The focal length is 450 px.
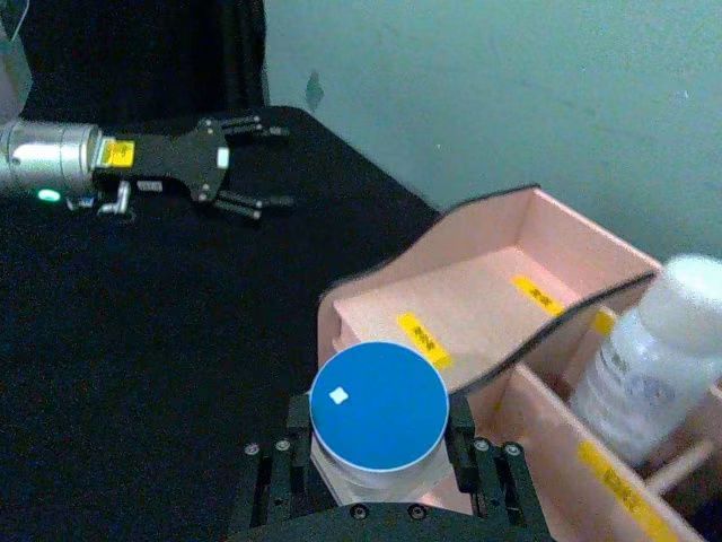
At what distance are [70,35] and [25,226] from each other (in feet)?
1.398

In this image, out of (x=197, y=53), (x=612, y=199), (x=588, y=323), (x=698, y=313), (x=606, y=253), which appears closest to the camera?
(x=698, y=313)

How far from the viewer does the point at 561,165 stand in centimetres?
41.2

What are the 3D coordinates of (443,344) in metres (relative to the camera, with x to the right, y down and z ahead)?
(0.055, 0.047, 0.284)

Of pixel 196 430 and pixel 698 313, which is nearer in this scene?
pixel 698 313

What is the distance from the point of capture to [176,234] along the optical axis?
1.645ft

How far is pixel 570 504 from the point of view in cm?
23.5

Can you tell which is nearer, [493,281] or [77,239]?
[493,281]

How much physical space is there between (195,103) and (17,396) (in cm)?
72.0

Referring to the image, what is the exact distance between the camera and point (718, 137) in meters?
0.303

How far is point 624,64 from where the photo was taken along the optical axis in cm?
33.9

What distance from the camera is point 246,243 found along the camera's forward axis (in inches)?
19.57

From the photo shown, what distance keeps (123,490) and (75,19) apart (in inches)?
30.45

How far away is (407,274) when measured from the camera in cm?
33.1

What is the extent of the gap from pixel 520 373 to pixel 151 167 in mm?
298

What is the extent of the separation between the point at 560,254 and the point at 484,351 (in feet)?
0.371

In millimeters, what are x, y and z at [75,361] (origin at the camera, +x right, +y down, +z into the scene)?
(-229, 73, 356)

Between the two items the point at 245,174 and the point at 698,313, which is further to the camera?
the point at 245,174

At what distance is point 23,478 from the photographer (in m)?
0.284

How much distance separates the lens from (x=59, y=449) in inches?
11.79

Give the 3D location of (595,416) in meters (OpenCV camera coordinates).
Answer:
(0.117, 0.071, 0.217)

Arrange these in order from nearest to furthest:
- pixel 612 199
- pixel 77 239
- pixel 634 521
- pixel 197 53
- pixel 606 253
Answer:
pixel 634 521
pixel 606 253
pixel 612 199
pixel 77 239
pixel 197 53

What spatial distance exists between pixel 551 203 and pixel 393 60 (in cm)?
34.4
